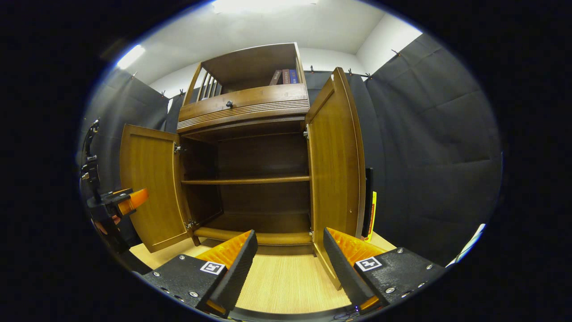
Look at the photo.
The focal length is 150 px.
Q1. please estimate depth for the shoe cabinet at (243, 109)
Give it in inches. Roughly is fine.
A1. In camera coordinates, the shoe cabinet at (243, 109) has a depth of 19in.

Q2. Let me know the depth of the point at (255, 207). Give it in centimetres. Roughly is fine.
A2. The point at (255, 207) appears at a camera distance of 83cm.

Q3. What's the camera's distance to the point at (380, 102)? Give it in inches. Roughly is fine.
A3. The estimated depth of the point at (380, 102) from the camera is 38in.

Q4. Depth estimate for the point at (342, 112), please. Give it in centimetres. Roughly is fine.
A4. Along the camera's viewing axis, the point at (342, 112) is 20cm out.

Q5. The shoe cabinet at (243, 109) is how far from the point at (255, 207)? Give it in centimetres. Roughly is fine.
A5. From the point at (255, 207) to the shoe cabinet at (243, 109) it is 64cm.

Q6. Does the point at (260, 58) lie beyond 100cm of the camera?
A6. no

